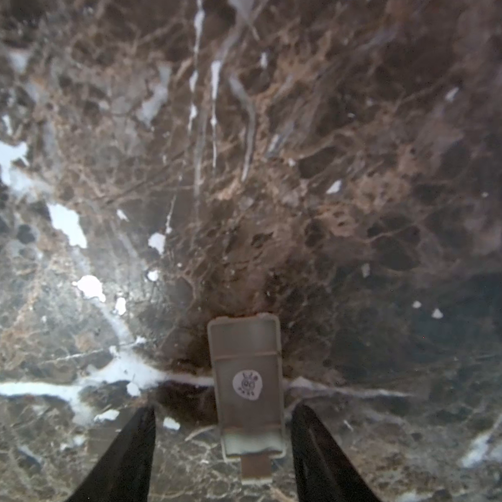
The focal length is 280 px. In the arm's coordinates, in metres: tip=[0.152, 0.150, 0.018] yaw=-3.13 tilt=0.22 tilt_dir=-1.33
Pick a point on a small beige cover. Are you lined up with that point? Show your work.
Small beige cover: at (246, 369)
Spot straight below the gripper: (219, 400)
Gap right in the image ≈ 0.009 m
Gap up in the image ≈ 0.014 m
Image right, in the arm's axes = (cos(yaw), sin(yaw)) = (cos(-3.13), sin(-3.13)) = (-1.000, -0.012)
Image up, in the arm's axes = (-sin(yaw), cos(yaw)) = (0.012, -1.000)
Move = gap right · image right + gap up · image up = 0.009 · (-1.000, -0.012) + 0.014 · (0.012, -1.000) = (-0.009, -0.014) m
New position = tip + move = (0.152, 0.150) + (-0.009, -0.014) = (0.143, 0.136) m
Distance to move = √((-0.009)² + (-0.014)²) = 0.017 m
Lined up (within 0.02 m)? 0.017 < 0.02, so yes
